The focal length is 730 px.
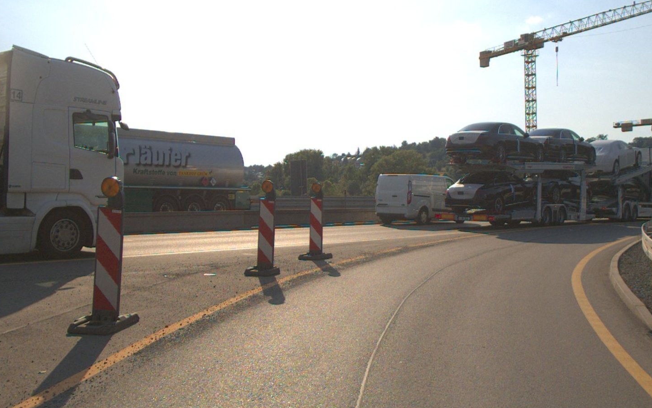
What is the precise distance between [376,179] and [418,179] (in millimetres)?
1723

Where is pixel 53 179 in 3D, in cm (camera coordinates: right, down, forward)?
(-513, -44, 1392)

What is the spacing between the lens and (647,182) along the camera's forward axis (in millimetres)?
39486

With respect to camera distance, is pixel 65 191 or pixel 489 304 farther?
pixel 65 191

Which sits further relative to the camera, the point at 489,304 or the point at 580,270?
the point at 580,270

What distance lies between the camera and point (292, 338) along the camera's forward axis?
7443 millimetres

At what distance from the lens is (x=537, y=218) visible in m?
28.5

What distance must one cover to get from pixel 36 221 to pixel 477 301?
8.46 metres

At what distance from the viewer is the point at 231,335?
7401 mm

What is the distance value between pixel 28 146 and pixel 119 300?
550cm

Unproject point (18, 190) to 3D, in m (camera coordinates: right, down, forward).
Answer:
(-5.59, -0.23, 13.43)

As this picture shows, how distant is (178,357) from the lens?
631cm

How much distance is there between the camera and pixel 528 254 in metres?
16.5

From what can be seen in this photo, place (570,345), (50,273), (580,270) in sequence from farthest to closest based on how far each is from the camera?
(580,270) → (50,273) → (570,345)

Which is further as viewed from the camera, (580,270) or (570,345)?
(580,270)

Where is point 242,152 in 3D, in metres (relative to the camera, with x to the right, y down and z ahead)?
(-3.56, -2.12, 31.42)

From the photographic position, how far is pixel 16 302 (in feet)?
29.7

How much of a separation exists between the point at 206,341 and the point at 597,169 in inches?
1229

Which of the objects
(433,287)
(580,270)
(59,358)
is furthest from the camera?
(580,270)

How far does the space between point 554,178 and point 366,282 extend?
21257mm

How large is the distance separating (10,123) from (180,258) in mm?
3944

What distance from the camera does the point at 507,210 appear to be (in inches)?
1098

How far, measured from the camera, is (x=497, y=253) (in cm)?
1665
